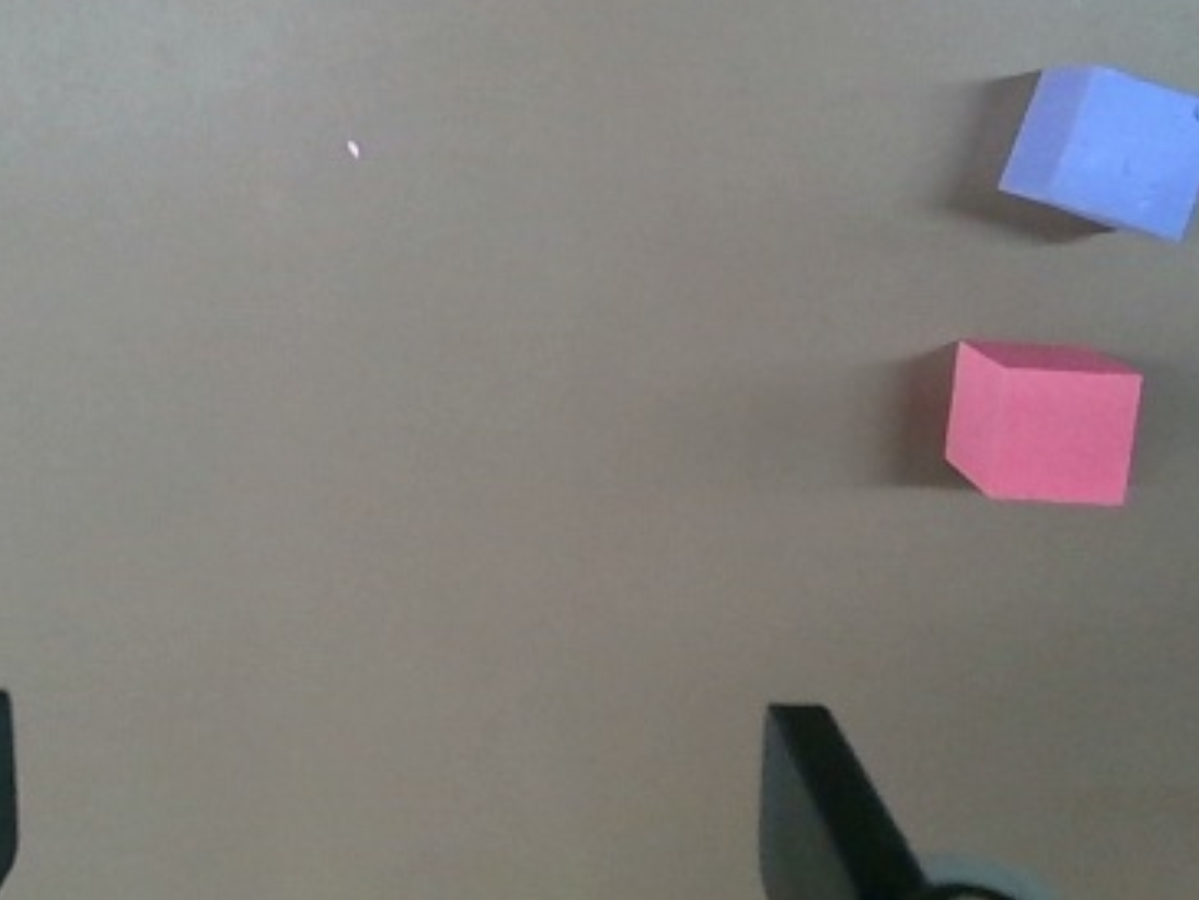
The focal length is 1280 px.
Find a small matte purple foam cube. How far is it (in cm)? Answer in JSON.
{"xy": [1111, 149], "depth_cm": 53.8}
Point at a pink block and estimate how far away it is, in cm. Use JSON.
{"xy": [1039, 412], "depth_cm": 55.3}
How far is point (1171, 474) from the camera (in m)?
0.615
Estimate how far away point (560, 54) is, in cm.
59.9
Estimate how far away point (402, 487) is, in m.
0.633
